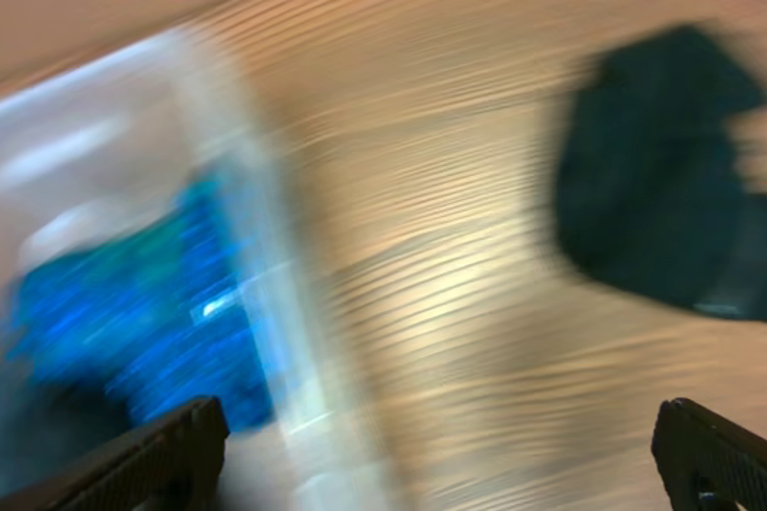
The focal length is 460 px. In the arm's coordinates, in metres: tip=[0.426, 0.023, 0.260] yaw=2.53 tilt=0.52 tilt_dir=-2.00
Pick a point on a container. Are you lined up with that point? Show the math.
Container: pixel (104, 136)
Spot straight below the gripper: (476, 326)
Offset right in the image ≈ -0.251 m
Offset up in the image ≈ 0.132 m
Image right, in the arm's axes = (cos(yaw), sin(yaw)) = (cos(2.53), sin(2.53)) = (-0.819, 0.574)
Image up, in the arm's axes = (-sin(yaw), cos(yaw)) = (-0.574, -0.819)
Move = offset right · image right + offset up · image up = -0.251 · (-0.819, 0.574) + 0.132 · (-0.574, -0.819) = (0.130, -0.252) m
Goal = tip + move = (0.426, 0.023) + (0.130, -0.252) = (0.556, -0.229) m
Length of the move = √(0.130² + (-0.252)²) = 0.284 m
Lined up (within 0.02 m)? 0.284 ≥ 0.02, so no
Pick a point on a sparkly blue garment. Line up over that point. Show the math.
Sparkly blue garment: pixel (128, 325)
Spot straight below the gripper: (476, 326)
Offset right in the image ≈ -0.253 m
Offset up in the image ≈ 0.001 m
Image right, in the arm's axes = (cos(yaw), sin(yaw)) = (cos(2.53), sin(2.53)) = (-0.819, 0.574)
Image up, in the arm's axes = (-sin(yaw), cos(yaw)) = (-0.574, -0.819)
Move = offset right · image right + offset up · image up = -0.253 · (-0.819, 0.574) + 0.001 · (-0.574, -0.819) = (0.207, -0.146) m
Goal = tip + move = (0.426, 0.023) + (0.207, -0.146) = (0.633, -0.123) m
Length of the move = √(0.207² + (-0.146)²) = 0.253 m
Already lined up (within 0.02 m)? 0.253 ≥ 0.02, so no
